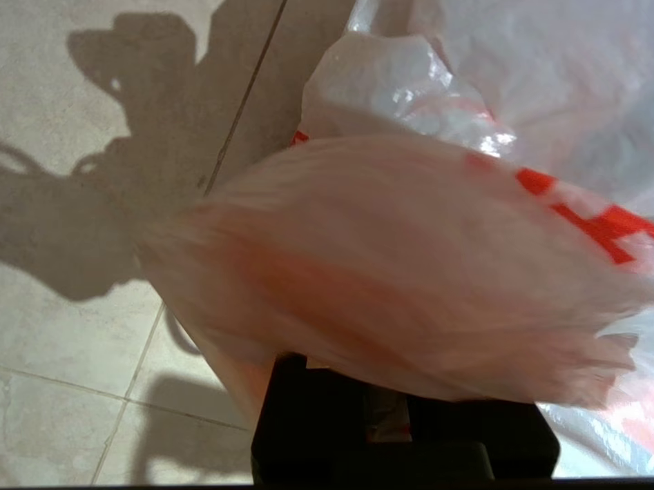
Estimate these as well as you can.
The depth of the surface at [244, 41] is 33 centimetres.
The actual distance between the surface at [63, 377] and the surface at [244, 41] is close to 30 centimetres.
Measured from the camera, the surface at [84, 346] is 35 centimetres away.
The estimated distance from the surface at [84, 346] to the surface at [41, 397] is 6 centimetres.
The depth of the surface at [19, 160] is 31 centimetres.
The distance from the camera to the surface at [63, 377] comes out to 36 centimetres.
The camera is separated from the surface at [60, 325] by 35 centimetres.
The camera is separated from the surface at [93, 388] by 36 centimetres.
